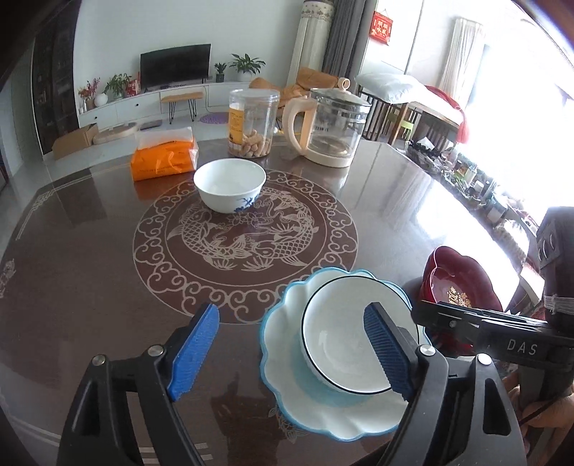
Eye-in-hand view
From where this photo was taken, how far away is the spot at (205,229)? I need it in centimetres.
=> 31.4cm.
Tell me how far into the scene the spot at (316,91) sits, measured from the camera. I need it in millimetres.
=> 403mm.
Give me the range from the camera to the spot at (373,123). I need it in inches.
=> 79.0in.
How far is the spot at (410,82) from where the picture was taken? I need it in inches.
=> 53.8in.
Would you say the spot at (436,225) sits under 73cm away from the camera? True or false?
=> True.
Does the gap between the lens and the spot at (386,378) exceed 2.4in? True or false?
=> True.
